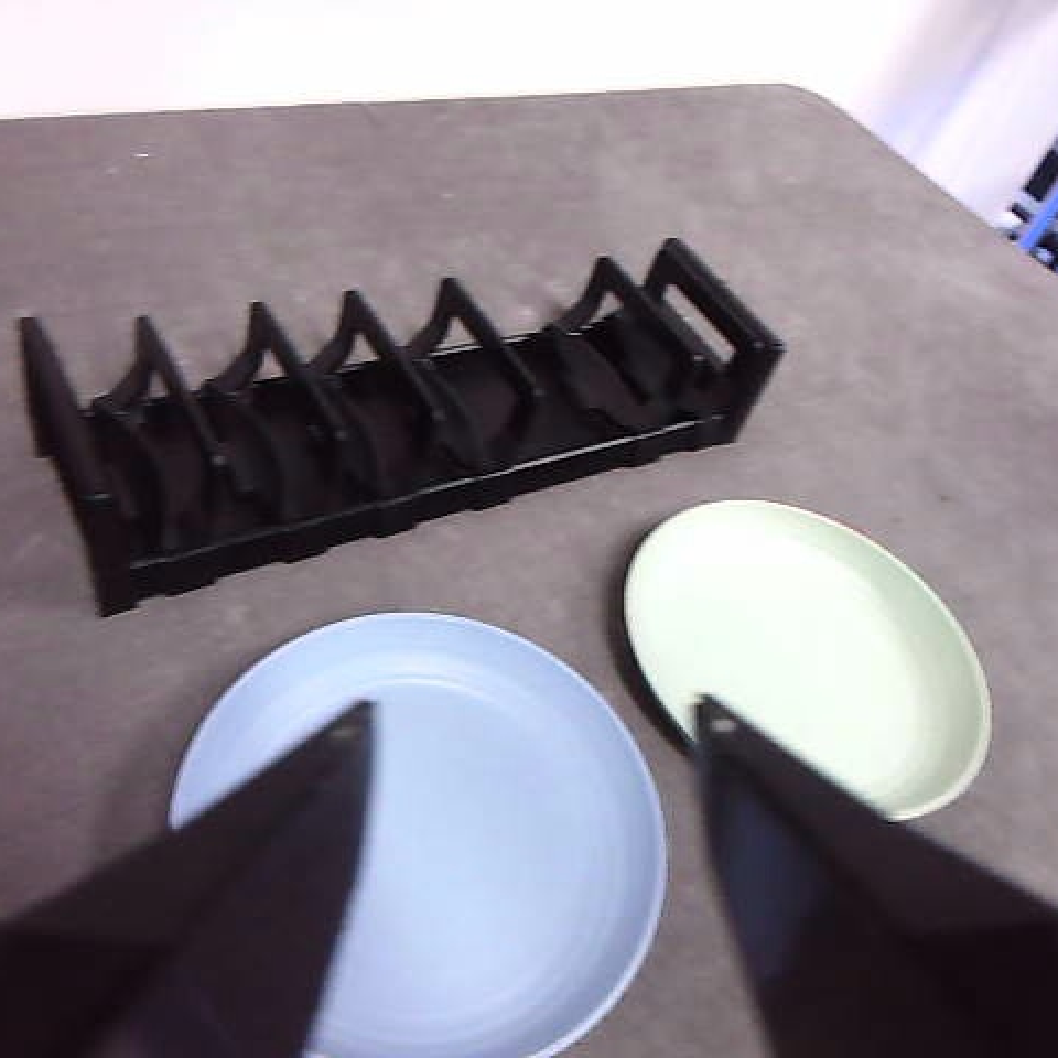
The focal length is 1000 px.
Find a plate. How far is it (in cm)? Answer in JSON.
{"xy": [765, 607], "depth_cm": 56.1}
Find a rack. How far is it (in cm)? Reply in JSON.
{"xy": [618, 384], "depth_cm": 63.1}
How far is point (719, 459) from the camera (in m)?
0.641
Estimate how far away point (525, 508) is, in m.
0.566
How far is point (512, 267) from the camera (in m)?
0.724
